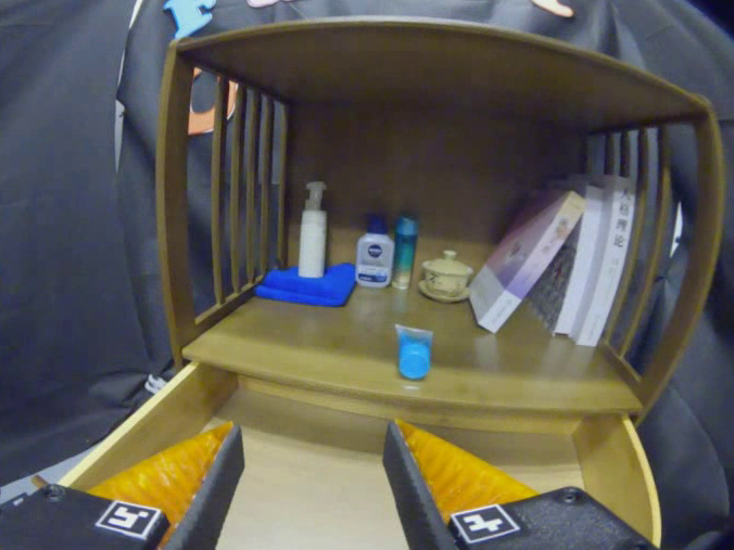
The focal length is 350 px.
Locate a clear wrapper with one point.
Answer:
(414, 352)

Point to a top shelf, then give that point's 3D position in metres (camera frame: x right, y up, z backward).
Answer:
[445, 58], at (0.094, 0.267, -0.296)

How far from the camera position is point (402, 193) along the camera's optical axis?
587 mm

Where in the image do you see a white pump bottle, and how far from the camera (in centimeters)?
[313, 233], 57.8 centimeters

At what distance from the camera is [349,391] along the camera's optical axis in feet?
1.036

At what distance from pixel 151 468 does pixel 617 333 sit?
519 mm

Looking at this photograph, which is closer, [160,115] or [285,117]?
[160,115]

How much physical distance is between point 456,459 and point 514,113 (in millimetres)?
563

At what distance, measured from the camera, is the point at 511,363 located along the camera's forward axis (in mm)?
375

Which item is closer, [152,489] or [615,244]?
[152,489]

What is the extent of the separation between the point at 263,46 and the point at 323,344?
1.283ft

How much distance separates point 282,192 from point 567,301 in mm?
498

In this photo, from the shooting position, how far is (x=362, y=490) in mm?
300

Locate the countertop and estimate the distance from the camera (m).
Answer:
[521, 383], 0.335 m

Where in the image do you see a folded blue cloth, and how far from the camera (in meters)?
(307, 285), 0.518 meters

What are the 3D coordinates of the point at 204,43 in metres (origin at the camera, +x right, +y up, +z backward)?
(-0.149, 0.271, -0.242)

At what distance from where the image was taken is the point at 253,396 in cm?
43.8

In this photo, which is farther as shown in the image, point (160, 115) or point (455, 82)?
point (455, 82)

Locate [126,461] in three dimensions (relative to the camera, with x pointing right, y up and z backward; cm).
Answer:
(-21.6, -19.8, -21.8)

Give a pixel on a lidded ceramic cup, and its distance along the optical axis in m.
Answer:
(446, 276), 0.537 m

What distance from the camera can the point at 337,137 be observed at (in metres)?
0.569

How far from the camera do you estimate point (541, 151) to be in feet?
1.733

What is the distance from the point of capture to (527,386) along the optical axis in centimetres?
32.8
